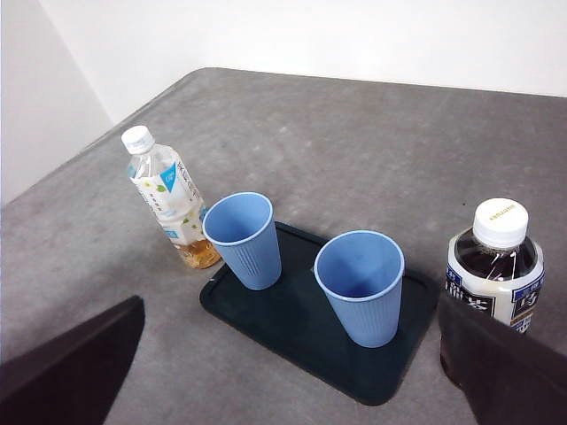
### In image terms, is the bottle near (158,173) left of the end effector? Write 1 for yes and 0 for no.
1

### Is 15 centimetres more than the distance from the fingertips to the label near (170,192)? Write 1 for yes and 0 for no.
0

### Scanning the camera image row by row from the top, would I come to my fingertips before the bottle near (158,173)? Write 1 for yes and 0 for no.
0.

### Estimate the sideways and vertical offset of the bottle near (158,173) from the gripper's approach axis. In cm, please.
You'd move 14.2 centimetres to the left and 4.5 centimetres down.

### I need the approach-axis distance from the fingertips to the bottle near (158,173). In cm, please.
I'd say 31.2 centimetres.

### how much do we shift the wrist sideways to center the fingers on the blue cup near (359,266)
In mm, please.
Estimate: 69 millimetres to the right.

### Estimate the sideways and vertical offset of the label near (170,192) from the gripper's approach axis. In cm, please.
To line the gripper up with the label near (170,192) in its own frame, it should move 13.4 centimetres to the left and 7.0 centimetres down.

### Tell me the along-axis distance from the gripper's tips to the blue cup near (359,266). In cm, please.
25.4 centimetres more.

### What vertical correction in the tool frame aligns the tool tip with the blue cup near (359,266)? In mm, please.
It's 127 millimetres down in the gripper's frame.

